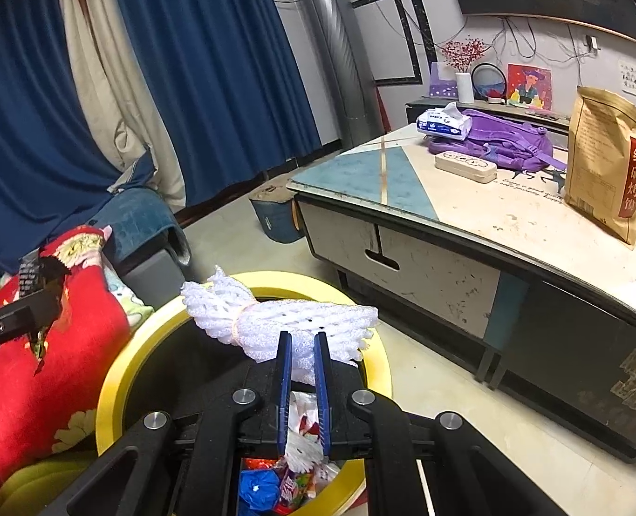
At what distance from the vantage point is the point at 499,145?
598 mm

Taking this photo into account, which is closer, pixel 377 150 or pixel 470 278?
pixel 470 278

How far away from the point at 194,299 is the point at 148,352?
14.5 centimetres

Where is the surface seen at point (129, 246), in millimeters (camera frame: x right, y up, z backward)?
(-689, 50, -885)

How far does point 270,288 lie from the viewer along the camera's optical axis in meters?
0.289

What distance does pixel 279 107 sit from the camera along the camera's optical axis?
1.934 metres

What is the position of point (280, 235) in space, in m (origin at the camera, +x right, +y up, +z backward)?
(-0.178, 0.108, -1.364)

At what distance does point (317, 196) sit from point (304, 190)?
0.165ft

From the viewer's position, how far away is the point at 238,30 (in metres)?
1.492

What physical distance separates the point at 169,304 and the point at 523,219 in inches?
22.14

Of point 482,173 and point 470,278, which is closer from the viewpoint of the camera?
point 470,278

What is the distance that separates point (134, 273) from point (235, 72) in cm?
154.5

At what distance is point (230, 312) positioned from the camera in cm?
17.5

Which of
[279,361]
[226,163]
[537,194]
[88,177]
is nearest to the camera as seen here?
[279,361]

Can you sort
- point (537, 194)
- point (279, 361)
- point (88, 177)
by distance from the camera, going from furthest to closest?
point (88, 177) → point (537, 194) → point (279, 361)

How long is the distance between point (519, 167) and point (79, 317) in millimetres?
869

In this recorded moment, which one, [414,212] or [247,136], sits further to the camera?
[247,136]

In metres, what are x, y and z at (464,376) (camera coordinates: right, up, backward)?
(0.382, -0.300, -0.622)

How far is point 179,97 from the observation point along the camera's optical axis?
1.494m

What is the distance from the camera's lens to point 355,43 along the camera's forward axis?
1.688 metres

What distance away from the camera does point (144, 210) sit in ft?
3.179

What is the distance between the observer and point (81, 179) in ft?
4.196

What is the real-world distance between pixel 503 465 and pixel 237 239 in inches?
62.33
